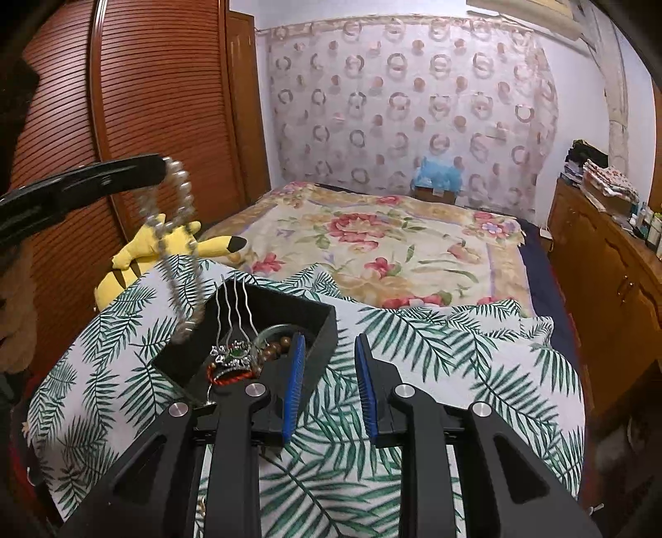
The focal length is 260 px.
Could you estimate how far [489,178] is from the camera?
59.36 inches

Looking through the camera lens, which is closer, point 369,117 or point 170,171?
point 170,171

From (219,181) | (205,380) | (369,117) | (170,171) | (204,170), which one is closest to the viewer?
(170,171)

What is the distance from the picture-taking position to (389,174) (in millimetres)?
1870

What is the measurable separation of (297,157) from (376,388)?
231.2 cm

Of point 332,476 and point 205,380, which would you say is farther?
point 205,380

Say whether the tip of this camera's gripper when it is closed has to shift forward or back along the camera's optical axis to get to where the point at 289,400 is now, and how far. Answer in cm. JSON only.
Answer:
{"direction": "back", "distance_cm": 5.3}

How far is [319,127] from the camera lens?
1.837 meters

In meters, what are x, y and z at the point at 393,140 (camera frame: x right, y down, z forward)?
(0.482, -1.053, 1.689)

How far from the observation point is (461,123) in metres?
1.404

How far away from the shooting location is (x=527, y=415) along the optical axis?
15.9 centimetres

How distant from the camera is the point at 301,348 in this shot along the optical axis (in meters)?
0.108

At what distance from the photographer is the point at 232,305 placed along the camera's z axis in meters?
0.257

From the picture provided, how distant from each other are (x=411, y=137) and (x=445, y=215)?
2.982ft

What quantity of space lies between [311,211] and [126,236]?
87.1cm

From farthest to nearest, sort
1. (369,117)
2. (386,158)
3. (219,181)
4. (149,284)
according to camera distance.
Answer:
(386,158), (369,117), (219,181), (149,284)

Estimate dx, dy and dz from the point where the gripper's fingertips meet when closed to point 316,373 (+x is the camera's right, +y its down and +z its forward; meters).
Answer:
(-0.012, 0.044, 0.080)

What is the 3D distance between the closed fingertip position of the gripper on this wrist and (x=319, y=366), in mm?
90

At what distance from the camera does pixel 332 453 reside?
0.170 m

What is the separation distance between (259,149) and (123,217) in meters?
1.621

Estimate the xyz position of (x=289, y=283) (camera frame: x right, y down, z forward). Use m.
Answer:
(-0.118, 0.012, 0.750)

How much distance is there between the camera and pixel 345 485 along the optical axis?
14.7 cm

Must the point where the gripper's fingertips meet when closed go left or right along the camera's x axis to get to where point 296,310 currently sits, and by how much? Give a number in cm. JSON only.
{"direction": "left", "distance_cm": 3.2}

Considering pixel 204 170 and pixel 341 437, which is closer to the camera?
pixel 341 437

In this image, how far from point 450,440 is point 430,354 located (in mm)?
182

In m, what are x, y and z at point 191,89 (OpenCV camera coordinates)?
(-0.624, -0.859, 0.785)

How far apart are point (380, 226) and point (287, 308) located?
907 millimetres
